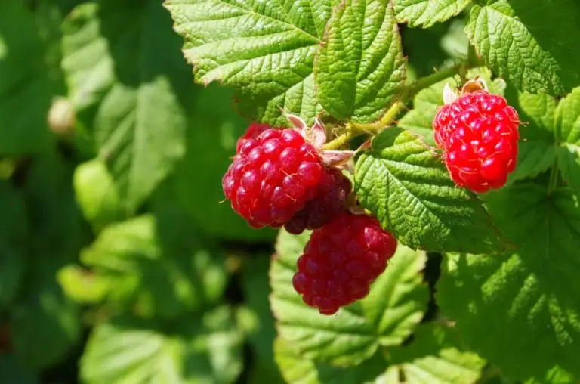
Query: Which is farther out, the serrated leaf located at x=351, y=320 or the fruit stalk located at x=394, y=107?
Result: the serrated leaf
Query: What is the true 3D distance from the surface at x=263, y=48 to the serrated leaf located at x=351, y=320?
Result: 8.1 cm
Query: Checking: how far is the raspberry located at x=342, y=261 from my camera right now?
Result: 19.7 cm
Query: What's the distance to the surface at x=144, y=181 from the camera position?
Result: 31.6 cm
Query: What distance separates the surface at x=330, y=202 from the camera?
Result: 19.2 cm
